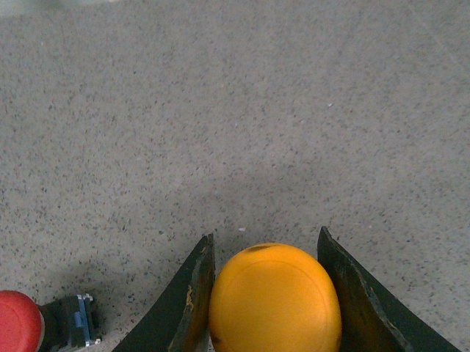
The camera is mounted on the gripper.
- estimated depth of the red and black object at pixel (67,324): 5.9 inches
